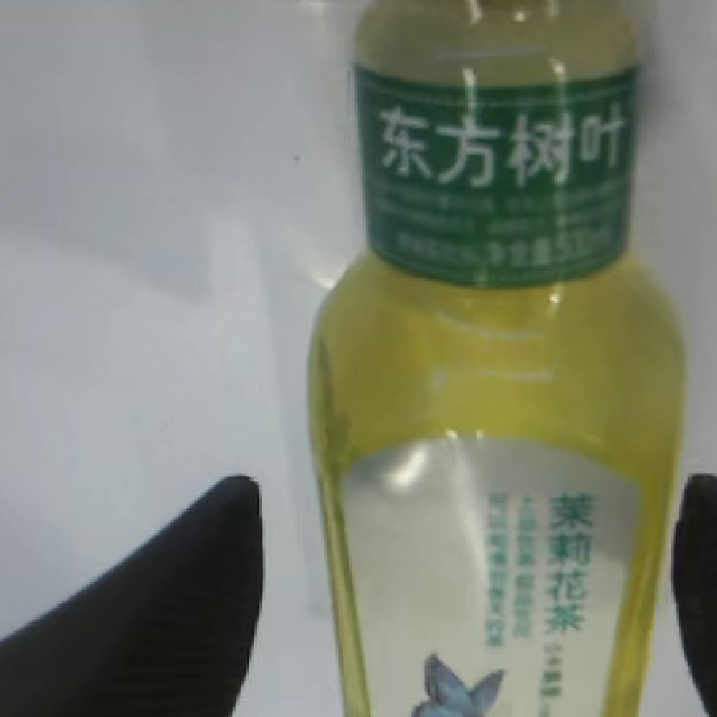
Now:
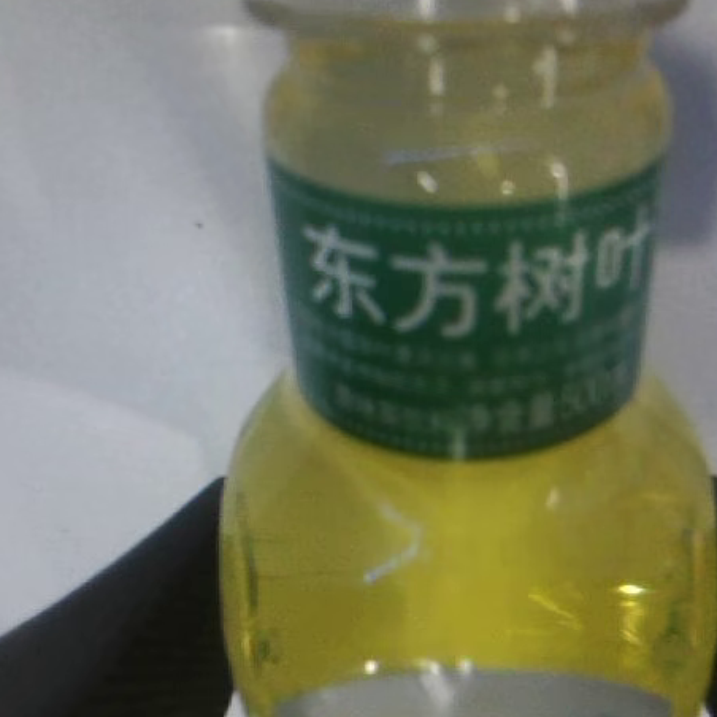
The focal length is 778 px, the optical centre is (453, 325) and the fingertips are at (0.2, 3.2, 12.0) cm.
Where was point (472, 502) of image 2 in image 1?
[490, 320]
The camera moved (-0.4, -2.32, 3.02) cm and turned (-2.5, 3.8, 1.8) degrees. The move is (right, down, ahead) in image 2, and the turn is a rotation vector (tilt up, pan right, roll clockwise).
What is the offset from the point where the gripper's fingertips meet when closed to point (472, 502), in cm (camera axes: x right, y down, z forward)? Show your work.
Same point in image 1: (490, 320)
Lens distortion: small
Corrected for the turn = (490, 320) rotated by (2.5, -3.8, -1.8) degrees = (438, 286)
Parallax in y = 286 - 502 = -216 px
Pixels from centre = 286 - 325 = -39 px
Depth = (focal length · move down - pixels from centre · move ahead) / parallax = (778 · (-2.32) - (-39) · 3.02) / (-216) = (-1804.96 - (-117.78)) / (-216) = -1687.18 / (-216) = 7.8 cm
Right of the camera = (x - centre x) · depth / focal length = (472 - 453) · 7.8 / 778 = 0.2 cm
Down from the camera = (y - centre y) · depth / focal length = (502 - 325) · 7.8 / 778 = 1.8 cm
From the fingertips = (right, down, depth) - fingertips = (0.2, 1.8, 7.8) - (0.2, 3.2, 12.0) = (0.0, -1.4, -4.2) cm
Is that point where the fingertips would close? no
